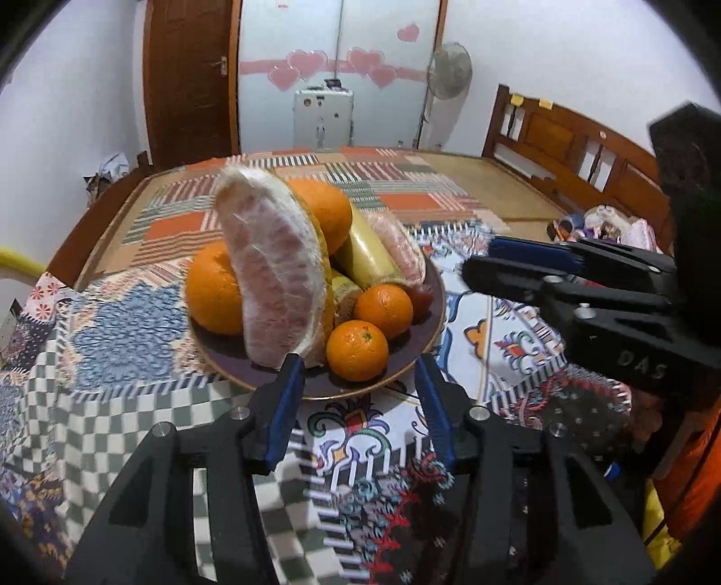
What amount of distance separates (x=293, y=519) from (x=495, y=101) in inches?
75.63

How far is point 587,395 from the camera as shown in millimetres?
158

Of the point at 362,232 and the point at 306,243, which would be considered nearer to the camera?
the point at 306,243

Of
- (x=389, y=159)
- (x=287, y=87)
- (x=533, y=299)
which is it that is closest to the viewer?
(x=533, y=299)

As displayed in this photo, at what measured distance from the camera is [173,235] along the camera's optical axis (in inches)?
22.76

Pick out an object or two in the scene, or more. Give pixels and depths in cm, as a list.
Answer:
- dark plate (252,369): 14.6 cm
- big pomelo wedge (275,279): 13.0 cm
- wooden headboard (572,139): 86.8 cm
- door (189,81): 149.5 cm
- fan (448,72): 124.2 cm

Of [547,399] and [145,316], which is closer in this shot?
[547,399]

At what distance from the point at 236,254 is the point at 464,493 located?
17.8 centimetres

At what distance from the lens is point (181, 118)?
5.557 feet

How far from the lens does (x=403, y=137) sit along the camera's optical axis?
197.6cm

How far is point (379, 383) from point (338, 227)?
0.09 meters

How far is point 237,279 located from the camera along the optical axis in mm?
138

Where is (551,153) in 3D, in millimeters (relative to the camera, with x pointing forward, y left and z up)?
(1012, -949, 681)

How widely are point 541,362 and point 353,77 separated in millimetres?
2100

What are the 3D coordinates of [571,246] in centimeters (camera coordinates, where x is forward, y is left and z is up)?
(12.6, -12.3, 2.5)

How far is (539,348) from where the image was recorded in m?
0.20

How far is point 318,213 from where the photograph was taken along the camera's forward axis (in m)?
0.15

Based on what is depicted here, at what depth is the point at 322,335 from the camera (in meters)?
0.14
